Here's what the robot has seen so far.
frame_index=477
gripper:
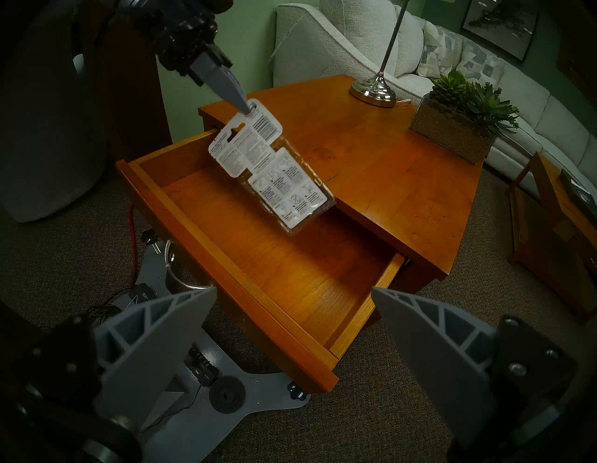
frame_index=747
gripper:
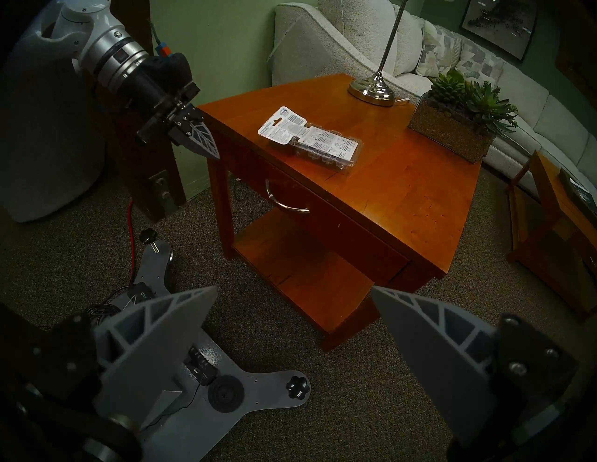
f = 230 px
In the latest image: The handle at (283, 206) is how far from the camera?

approximately 43.3 cm

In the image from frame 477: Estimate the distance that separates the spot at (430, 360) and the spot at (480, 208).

approximately 181.8 cm

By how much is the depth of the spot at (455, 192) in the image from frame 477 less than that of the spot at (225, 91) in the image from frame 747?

48.5 cm

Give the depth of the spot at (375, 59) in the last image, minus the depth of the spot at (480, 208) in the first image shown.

-48.5 cm

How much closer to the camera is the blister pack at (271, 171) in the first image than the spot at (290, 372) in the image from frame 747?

32.1 cm

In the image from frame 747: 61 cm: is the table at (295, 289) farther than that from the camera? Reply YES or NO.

YES

